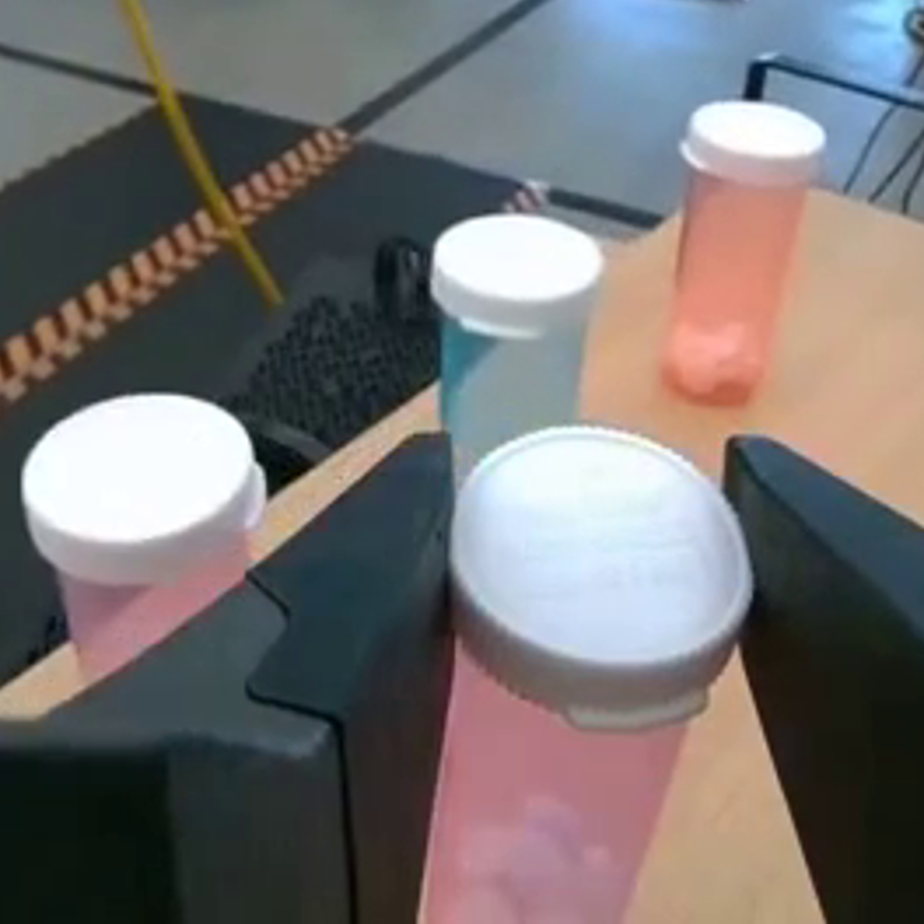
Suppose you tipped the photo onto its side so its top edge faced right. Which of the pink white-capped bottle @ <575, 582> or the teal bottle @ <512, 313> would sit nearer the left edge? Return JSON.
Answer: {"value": "the pink white-capped bottle"}
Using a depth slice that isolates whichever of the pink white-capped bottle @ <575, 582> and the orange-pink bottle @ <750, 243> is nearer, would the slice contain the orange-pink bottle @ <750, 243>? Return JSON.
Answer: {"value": "no"}
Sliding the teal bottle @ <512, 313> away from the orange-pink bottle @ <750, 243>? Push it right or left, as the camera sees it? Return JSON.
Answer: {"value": "left"}
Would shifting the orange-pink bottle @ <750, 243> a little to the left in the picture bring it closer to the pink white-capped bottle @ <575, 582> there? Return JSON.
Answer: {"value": "yes"}
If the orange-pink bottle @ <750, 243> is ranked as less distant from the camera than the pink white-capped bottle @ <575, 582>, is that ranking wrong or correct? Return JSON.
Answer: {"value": "wrong"}
